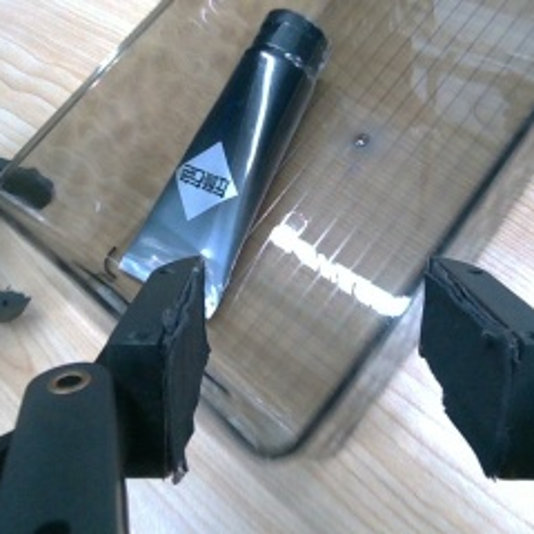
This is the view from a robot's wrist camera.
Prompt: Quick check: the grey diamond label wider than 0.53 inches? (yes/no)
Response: yes

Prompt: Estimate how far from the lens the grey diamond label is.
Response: 8.8 inches

